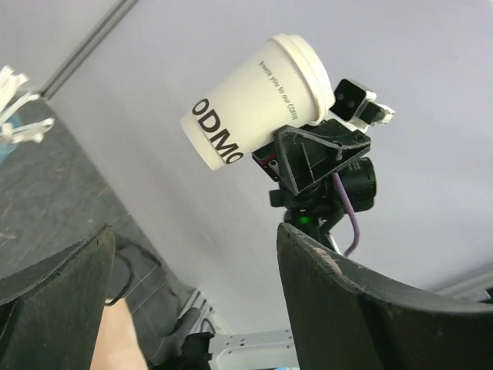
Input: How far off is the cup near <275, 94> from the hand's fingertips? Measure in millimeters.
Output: The gap from the gripper tips to the cup near <275, 94> is around 171 mm.
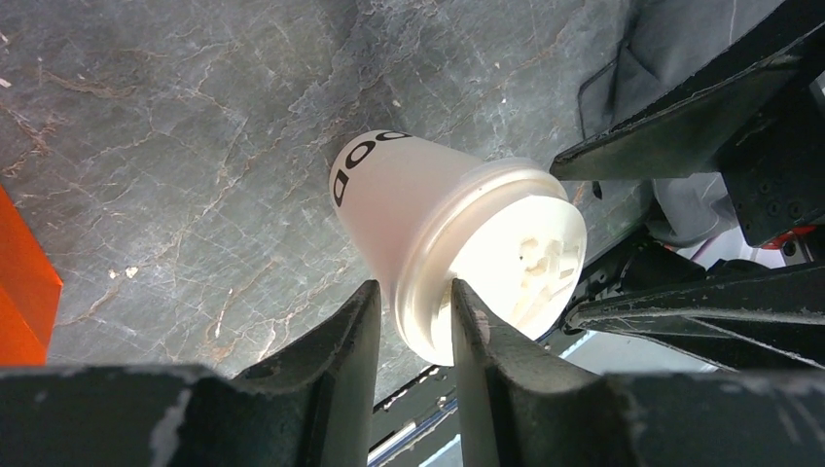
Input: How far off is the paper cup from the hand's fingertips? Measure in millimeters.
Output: The gap from the gripper tips to the paper cup is around 29 mm.
